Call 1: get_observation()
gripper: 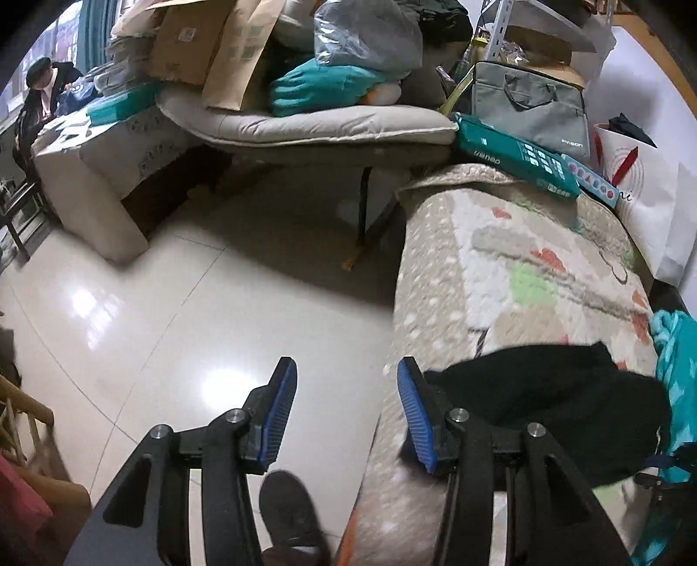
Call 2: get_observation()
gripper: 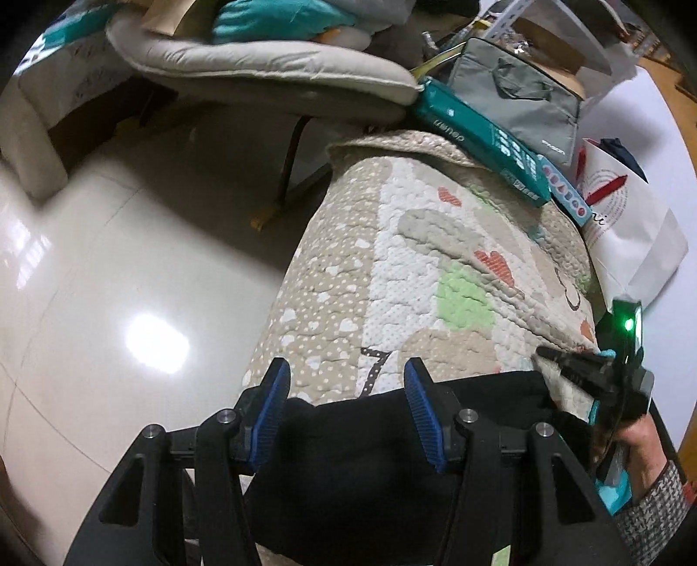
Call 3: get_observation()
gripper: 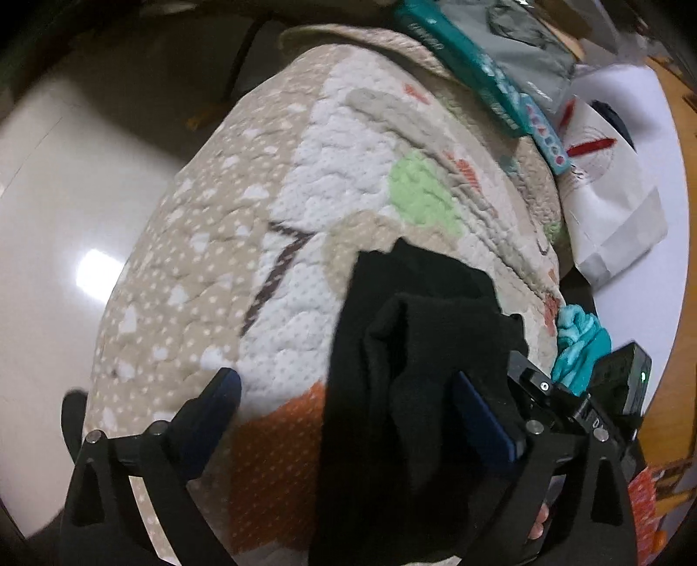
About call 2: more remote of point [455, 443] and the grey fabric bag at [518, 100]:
grey fabric bag at [518, 100]
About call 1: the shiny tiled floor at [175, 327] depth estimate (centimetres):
58
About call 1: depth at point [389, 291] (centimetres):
75
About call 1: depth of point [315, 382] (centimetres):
56
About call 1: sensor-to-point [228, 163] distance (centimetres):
101
